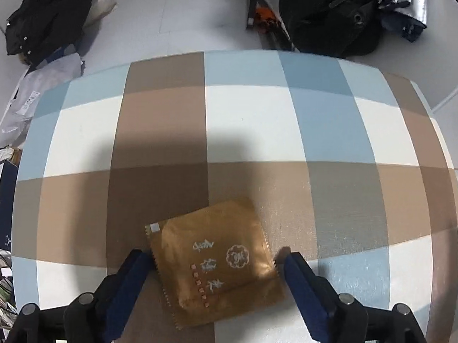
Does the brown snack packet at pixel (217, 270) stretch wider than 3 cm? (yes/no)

Yes

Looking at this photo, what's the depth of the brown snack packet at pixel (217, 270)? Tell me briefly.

The brown snack packet at pixel (217, 270) sits about 11.2 cm away.

